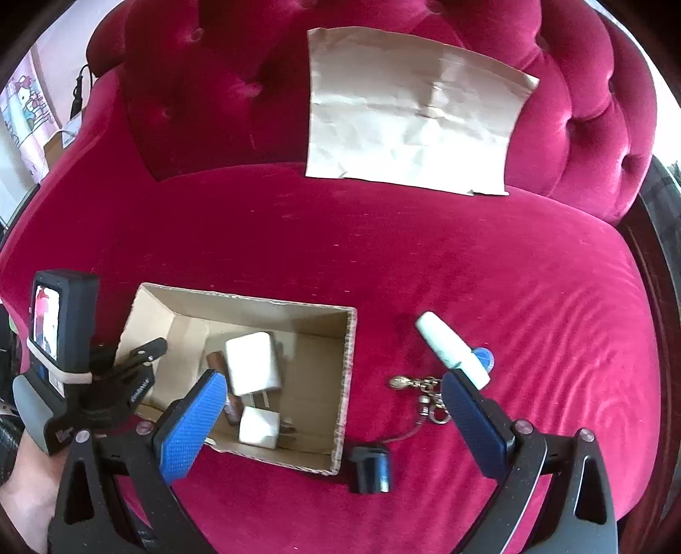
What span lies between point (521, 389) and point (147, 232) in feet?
1.77

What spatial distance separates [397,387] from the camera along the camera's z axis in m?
0.22

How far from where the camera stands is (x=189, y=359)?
23.4 centimetres

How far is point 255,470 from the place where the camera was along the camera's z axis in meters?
0.19

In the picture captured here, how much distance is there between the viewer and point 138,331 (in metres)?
0.20

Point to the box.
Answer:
[347,384]

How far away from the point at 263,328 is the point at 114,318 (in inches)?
9.10

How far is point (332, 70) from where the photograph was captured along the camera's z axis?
0.25 m

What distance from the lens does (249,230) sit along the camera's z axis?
309mm

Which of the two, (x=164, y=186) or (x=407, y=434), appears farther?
(x=164, y=186)

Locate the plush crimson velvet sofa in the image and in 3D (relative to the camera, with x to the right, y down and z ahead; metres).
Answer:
(426, 264), at (0.098, -0.033, 0.273)

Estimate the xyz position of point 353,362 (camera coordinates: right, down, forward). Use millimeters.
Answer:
(16, 61, 233)

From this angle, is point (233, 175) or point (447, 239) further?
point (233, 175)

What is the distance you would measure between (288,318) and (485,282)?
214mm

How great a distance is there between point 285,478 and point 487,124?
0.50 m

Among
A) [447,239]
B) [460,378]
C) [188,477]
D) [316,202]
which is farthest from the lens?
[316,202]

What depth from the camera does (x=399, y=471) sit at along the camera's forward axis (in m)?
0.19

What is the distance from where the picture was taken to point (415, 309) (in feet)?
0.83

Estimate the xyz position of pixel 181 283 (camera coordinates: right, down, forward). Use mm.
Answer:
(-188, -13, 278)
